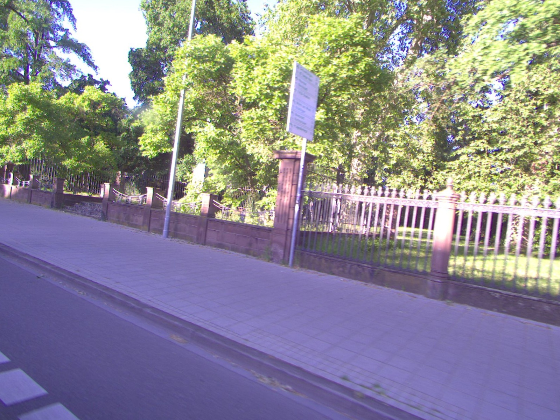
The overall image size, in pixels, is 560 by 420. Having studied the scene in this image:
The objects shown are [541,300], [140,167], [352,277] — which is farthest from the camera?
[140,167]

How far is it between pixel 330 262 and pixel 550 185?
22307 millimetres

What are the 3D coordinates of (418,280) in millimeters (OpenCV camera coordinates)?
(2795, 1376, 6796)

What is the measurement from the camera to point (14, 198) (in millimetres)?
20603

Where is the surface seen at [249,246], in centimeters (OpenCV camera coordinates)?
(-84, 98, 957)

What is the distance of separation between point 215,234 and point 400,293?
577 centimetres

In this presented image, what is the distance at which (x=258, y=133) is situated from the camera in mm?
9624

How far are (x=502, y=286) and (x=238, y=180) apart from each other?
10.1m

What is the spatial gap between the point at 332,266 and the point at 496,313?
3388 millimetres

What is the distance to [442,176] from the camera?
69.8 ft

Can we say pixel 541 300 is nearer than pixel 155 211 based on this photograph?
Yes

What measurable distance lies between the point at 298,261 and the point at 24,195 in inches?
721

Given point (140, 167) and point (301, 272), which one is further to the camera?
point (140, 167)

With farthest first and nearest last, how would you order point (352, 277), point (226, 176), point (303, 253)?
point (226, 176) > point (303, 253) > point (352, 277)

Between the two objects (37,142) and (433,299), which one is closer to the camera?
(433,299)

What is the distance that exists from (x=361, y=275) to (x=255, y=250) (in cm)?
316

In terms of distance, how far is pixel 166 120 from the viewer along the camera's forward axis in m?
11.8

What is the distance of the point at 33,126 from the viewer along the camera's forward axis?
67.0ft

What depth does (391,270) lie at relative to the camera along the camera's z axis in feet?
23.3

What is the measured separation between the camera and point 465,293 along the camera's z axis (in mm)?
6236

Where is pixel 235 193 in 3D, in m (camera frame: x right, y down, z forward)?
(-2.17, -0.77, 17.17)

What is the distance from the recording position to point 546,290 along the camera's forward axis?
627 cm

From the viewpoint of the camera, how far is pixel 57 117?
19.3 m
